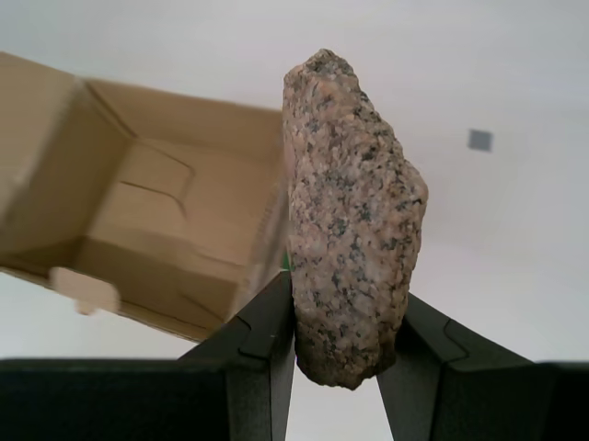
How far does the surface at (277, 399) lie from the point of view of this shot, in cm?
6.8 cm.
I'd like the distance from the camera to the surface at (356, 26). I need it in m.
0.481 m.
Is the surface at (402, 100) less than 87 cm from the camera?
Yes.
